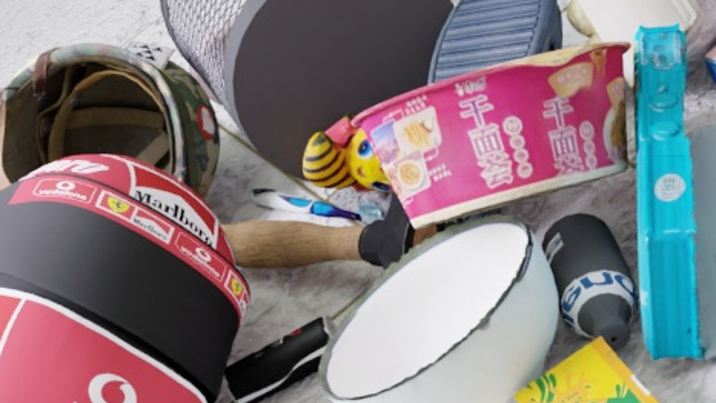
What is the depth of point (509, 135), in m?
0.830
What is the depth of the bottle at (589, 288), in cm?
83.9
